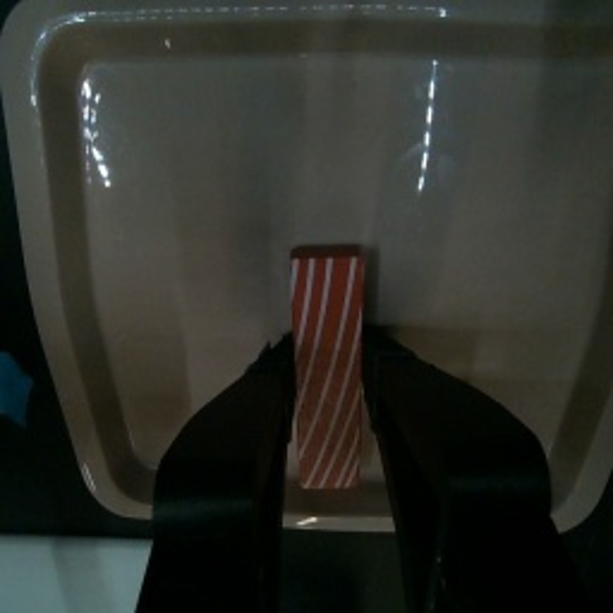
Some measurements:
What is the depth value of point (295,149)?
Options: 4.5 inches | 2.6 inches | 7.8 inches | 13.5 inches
4.5 inches
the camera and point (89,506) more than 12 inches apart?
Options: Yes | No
No
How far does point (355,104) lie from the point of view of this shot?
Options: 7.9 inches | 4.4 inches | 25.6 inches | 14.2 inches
4.4 inches
